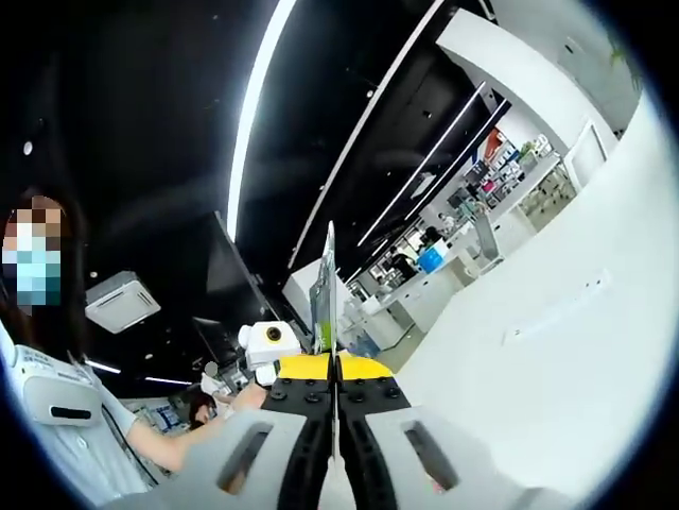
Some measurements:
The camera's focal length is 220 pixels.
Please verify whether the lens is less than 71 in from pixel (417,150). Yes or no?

no

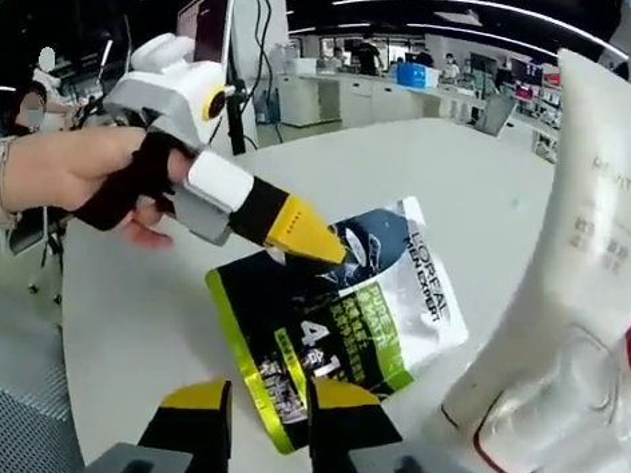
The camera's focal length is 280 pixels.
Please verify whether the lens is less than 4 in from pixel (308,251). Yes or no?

no

